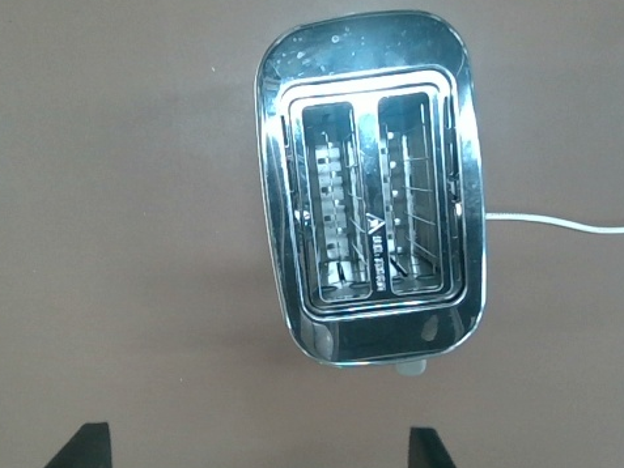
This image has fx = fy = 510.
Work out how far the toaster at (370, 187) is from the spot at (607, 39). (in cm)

34.6 centimetres

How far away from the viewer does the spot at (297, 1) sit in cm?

52.1 centimetres

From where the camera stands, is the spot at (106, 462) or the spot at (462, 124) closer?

The spot at (106, 462)

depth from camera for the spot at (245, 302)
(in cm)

55.7 centimetres

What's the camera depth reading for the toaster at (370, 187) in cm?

36.7 centimetres

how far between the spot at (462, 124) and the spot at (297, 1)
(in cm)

26.2 centimetres

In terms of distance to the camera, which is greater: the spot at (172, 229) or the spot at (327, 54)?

The spot at (172, 229)

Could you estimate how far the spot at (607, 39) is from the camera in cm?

52.7 centimetres

